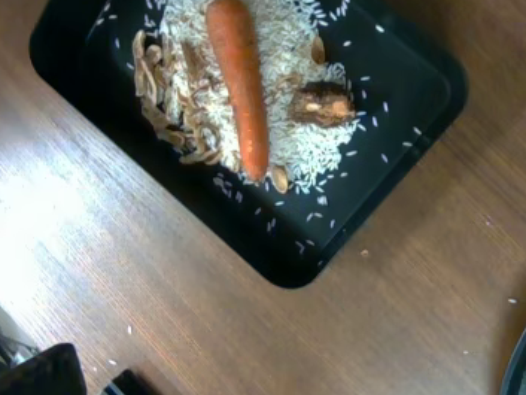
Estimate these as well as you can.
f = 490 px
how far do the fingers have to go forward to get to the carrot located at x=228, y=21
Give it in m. 0.266 meters
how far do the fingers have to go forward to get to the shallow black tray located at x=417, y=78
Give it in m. 0.255 meters
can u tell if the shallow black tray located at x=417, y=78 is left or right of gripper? right
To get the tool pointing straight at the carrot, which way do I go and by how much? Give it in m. 0.062 meters to the left; 0.036 meters up
